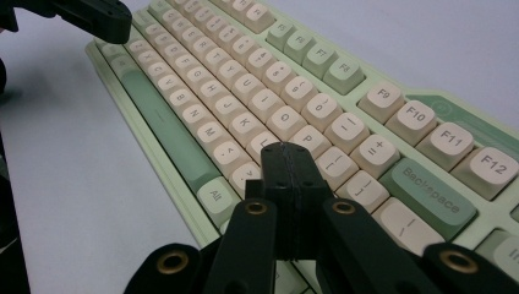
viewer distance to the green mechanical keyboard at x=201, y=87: 18 cm
